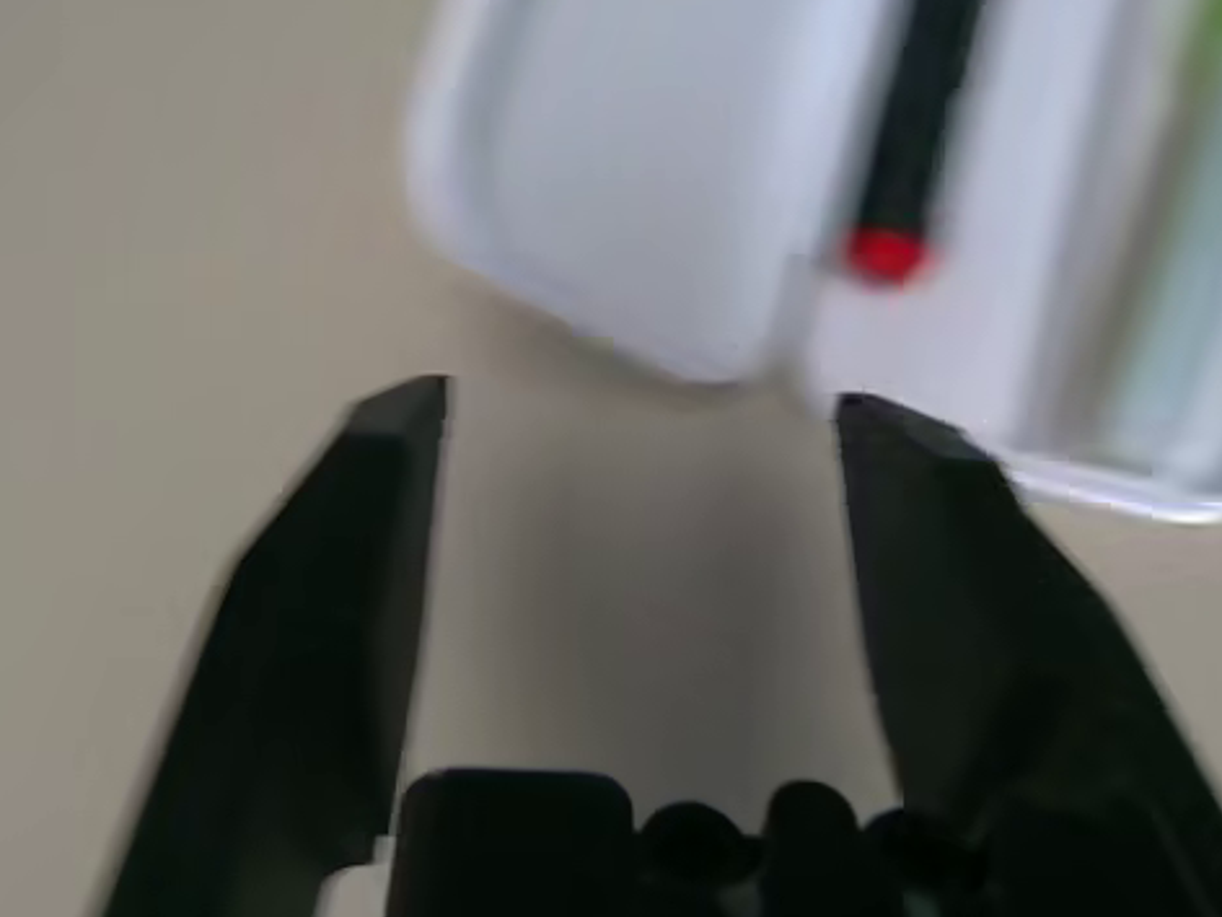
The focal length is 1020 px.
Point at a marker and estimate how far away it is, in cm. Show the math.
Location: (886, 249)
Edge pixels: (913, 8), (975, 25)
Span in pixels = √((975 − 913)² + (25 − 8)²) = 64 px
Physical span ≈ 1.2 cm
Distance = focal length × physical span ÷ span in pixels = 1020 × 1.2 ÷ 64 = 19.1 cm
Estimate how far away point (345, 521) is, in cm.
8.9
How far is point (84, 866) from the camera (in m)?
0.22
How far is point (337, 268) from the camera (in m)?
0.23
